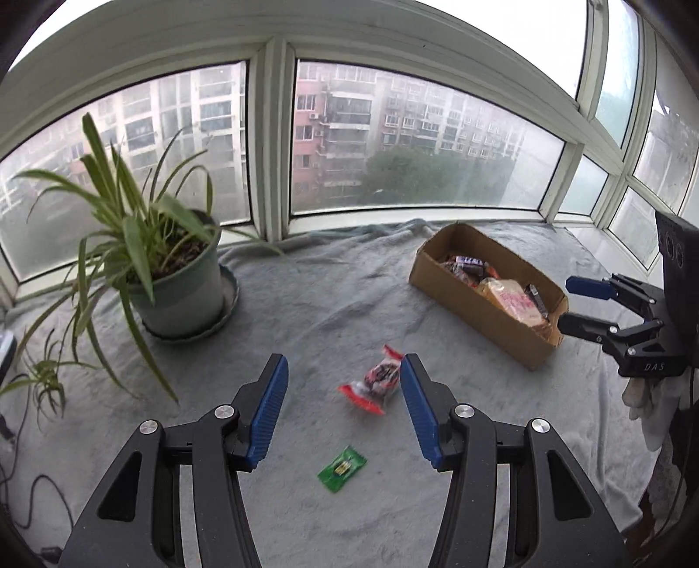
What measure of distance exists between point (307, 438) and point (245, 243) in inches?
12.47

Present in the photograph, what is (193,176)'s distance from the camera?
13.84 inches

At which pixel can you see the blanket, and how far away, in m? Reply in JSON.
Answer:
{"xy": [331, 297], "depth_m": 0.371}

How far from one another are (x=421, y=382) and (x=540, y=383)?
1.120 ft

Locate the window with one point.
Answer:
(393,144)

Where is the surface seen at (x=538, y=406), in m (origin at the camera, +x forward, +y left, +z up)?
(0.268, -0.262, -0.159)

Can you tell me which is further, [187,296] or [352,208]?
[352,208]

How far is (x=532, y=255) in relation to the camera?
54.0 cm

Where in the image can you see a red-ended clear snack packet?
(375,385)

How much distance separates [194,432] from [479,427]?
8.3cm

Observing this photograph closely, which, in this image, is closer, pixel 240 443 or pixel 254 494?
pixel 240 443

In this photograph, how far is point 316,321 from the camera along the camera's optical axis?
33.9 cm

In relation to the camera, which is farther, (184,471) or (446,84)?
(446,84)

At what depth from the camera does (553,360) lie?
12.75 inches

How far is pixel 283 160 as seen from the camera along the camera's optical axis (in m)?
0.352

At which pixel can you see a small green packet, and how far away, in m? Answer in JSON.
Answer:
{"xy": [342, 469], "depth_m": 0.212}

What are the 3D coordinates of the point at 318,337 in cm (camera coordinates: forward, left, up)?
(32.2, 3.1, -5.8)

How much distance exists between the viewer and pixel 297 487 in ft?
0.648

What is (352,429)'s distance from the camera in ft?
0.808

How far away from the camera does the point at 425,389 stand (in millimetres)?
86

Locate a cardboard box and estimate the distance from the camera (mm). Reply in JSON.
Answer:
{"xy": [470, 301], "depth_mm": 337}

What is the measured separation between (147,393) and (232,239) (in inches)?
11.05

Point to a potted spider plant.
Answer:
(174, 271)
